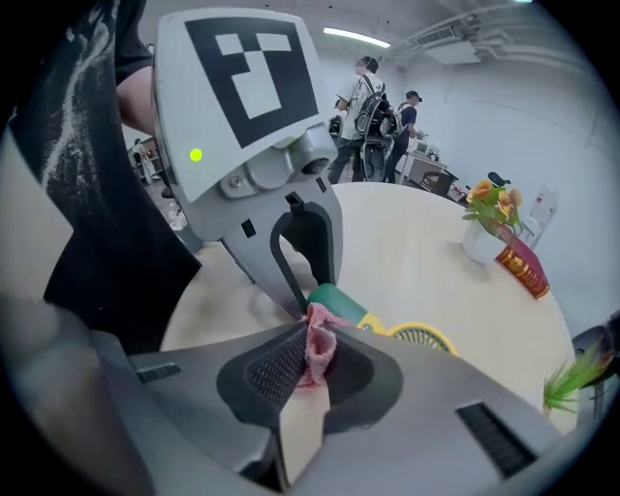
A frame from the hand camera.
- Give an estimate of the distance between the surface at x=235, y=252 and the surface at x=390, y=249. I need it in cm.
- Estimated: 21.8 centimeters.
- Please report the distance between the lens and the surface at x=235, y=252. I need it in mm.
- Roughly 102 millimeters from the viewpoint.
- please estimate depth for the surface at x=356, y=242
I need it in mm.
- Around 227 millimeters.
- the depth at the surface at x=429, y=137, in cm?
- Somewhere near 217.0 centimeters.
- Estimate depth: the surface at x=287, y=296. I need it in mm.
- It's 126 millimeters away.
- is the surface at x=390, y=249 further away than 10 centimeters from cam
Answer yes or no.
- Yes.
